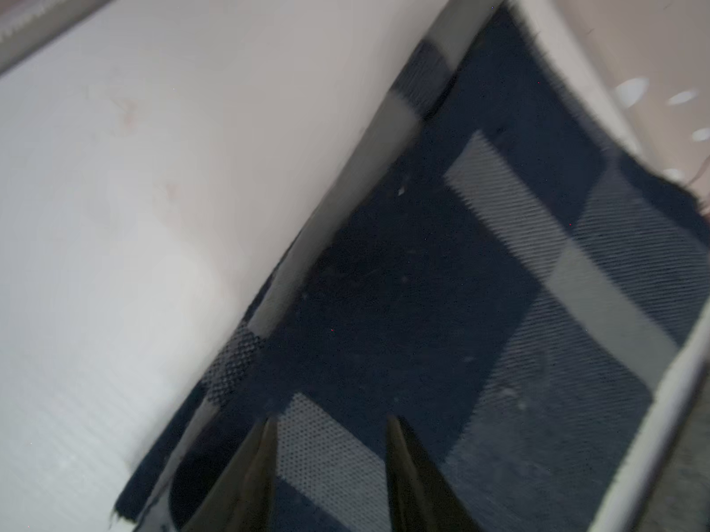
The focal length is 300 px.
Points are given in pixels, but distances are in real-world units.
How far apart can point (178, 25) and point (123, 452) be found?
0.604 ft

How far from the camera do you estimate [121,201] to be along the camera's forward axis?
0.410ft

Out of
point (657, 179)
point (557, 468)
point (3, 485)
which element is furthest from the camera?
point (657, 179)

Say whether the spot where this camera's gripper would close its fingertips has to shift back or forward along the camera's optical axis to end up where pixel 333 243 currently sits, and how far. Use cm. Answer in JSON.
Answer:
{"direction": "forward", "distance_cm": 3.1}

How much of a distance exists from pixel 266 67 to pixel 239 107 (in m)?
0.02

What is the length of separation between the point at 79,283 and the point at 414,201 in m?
0.15

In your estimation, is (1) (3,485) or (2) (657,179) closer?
(1) (3,485)

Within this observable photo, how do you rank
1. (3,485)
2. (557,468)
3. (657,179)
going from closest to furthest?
(3,485) < (557,468) < (657,179)

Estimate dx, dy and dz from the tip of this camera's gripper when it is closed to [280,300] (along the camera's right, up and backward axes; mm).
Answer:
(-24, 35, -28)

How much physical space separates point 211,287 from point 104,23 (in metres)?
0.12

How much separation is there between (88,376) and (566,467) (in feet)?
0.79

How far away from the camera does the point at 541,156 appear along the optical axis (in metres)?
0.17

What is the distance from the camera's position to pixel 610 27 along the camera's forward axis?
22.5 centimetres

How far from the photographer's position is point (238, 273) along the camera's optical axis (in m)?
0.14

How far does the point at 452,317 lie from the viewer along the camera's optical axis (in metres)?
0.15

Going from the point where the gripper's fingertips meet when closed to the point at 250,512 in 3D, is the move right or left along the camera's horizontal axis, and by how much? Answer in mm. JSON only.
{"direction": "left", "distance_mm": 17}

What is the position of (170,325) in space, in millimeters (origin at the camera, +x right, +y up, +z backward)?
(-85, -25, -131)

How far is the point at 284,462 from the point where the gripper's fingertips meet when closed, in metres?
0.05

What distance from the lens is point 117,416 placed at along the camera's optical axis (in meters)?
0.12

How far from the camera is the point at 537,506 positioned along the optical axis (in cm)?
16.6

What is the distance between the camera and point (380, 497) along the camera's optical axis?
140mm

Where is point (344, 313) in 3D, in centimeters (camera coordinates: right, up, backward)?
(-0.5, -1.9, -13.1)

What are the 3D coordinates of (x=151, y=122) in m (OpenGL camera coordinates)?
(-0.094, 0.062, -0.129)

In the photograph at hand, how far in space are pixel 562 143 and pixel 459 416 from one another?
149mm

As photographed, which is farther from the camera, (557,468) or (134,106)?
(557,468)

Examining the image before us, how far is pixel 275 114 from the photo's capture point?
14.6cm

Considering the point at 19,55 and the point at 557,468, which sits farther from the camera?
the point at 557,468
